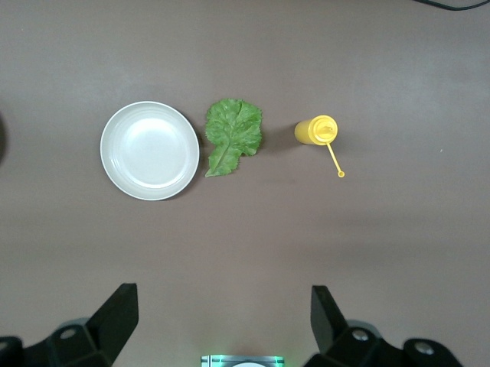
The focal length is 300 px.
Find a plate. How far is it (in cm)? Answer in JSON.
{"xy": [148, 141], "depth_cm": 60.9}
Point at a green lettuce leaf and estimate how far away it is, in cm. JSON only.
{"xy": [233, 122], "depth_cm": 58.9}
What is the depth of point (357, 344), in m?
0.099
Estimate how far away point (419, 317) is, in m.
0.675
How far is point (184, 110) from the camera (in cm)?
60.5
